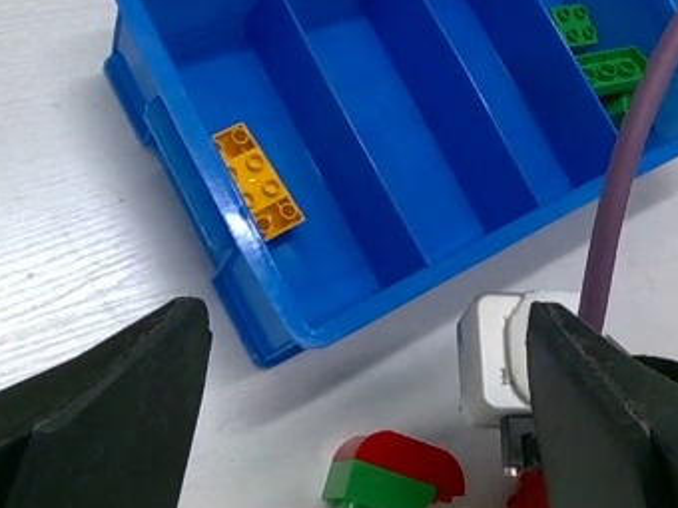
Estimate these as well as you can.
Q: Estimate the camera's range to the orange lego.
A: Roughly 41.7 cm.
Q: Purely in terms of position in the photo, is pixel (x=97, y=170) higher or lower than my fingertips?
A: Higher.
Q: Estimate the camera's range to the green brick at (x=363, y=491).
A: Roughly 38.1 cm.
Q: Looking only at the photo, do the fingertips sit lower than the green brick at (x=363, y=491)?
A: No.
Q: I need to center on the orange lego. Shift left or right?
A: Left.
